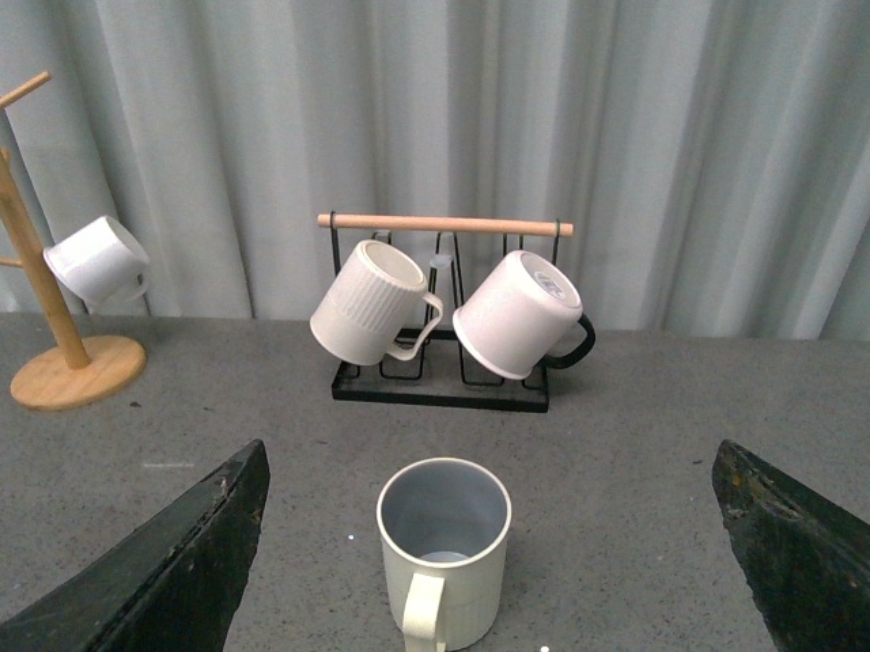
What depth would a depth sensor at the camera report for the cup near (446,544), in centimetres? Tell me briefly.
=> Its depth is about 40.5 cm.
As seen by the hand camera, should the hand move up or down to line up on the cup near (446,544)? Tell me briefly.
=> Down from the camera's view.
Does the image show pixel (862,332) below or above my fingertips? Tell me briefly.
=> In the image, pixel (862,332) is above the fingertips.
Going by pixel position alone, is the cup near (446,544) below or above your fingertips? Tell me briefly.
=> The cup near (446,544) appears below the fingertips in the image.
